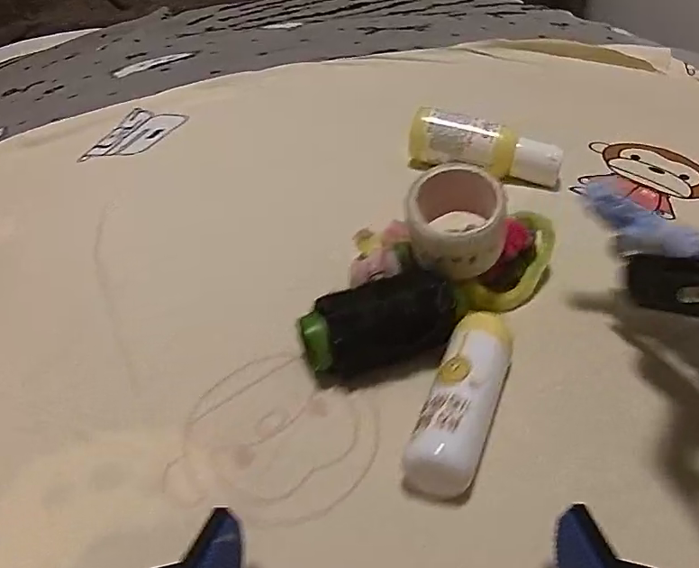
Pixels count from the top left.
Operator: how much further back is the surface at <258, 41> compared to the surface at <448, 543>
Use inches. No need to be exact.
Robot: 19 inches.
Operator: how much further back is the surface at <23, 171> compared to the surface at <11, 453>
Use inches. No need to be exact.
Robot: 8 inches.
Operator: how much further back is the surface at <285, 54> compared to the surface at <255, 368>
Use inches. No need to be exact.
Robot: 14 inches.
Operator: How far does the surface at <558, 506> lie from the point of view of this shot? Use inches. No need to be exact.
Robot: 5 inches.
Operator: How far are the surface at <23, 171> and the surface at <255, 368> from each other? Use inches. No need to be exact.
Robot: 12 inches.
